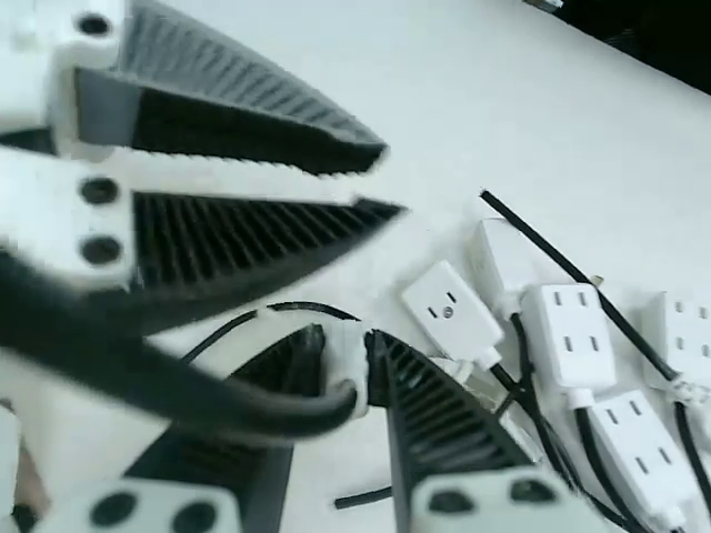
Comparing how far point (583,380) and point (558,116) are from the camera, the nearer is point (583,380).
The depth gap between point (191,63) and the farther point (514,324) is 15.0 centimeters.
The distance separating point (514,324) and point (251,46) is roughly 29.3 centimeters.
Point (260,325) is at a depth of 25.2 centimeters.
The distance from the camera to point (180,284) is 8.5 centimeters.
